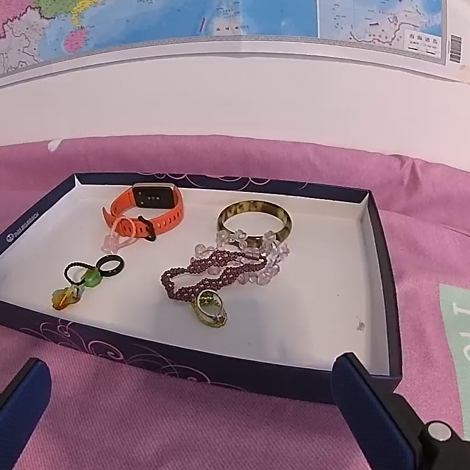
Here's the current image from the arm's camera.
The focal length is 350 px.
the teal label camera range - 185 millimeters
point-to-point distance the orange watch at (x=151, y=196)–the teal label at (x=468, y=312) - 286 millimeters
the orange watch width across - 70 millimeters
